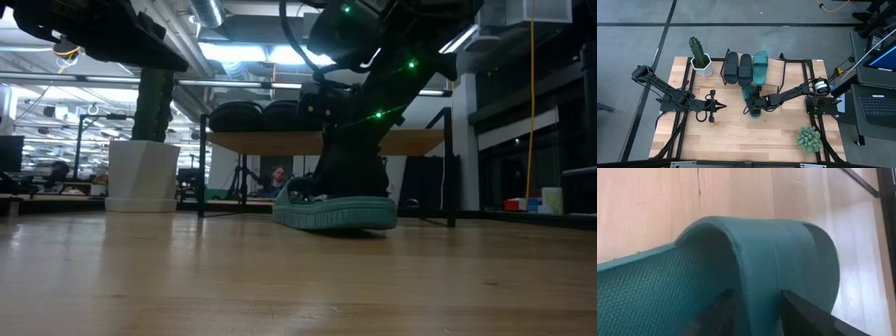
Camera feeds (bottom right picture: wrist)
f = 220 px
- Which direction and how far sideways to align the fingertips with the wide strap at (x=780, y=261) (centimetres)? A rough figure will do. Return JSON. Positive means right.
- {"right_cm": 1}
